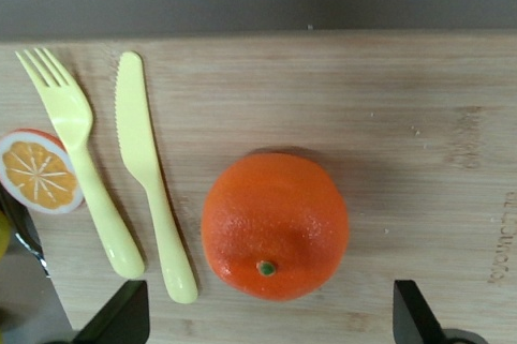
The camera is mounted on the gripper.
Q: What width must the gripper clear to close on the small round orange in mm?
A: ~73 mm.
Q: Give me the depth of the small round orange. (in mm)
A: ~187 mm.
